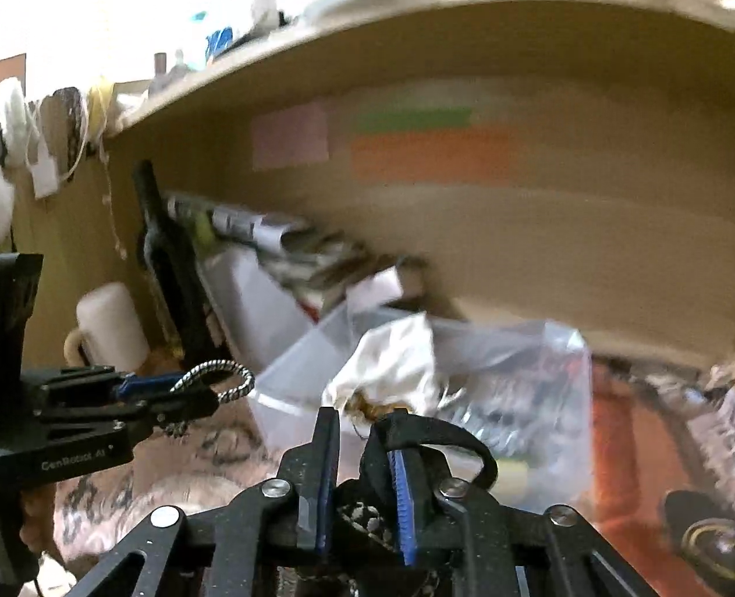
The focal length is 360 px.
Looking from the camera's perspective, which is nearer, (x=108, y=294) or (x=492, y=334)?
(x=492, y=334)

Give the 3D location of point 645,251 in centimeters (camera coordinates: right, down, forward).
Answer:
(30.2, -5.9, 30.4)

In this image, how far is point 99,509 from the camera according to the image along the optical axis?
22.0 centimetres

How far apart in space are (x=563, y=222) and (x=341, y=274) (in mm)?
267

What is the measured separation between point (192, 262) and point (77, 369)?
0.736ft

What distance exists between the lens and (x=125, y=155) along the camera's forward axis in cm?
39.4

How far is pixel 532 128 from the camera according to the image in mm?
323

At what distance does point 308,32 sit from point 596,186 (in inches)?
12.15

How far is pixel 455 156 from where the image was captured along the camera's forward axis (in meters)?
0.381

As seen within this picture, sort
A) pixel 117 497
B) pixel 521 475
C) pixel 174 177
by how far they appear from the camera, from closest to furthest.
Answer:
pixel 521 475 < pixel 117 497 < pixel 174 177

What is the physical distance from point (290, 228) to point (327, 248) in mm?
63

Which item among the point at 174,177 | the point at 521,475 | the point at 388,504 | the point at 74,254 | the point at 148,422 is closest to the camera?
the point at 388,504

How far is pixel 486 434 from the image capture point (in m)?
0.258

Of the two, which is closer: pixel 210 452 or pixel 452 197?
pixel 210 452

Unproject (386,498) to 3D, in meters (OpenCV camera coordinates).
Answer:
(0.006, 0.055, 0.089)

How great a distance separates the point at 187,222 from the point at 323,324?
25.0 centimetres

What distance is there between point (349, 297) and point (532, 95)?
0.319 metres

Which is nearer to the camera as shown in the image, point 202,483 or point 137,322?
point 202,483

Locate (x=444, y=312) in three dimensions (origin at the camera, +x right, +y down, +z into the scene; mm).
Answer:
(102, 18, 470)

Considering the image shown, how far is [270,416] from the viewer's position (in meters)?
0.267

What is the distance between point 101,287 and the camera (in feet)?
1.304

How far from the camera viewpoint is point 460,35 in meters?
0.196

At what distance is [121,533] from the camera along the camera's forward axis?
0.200 metres
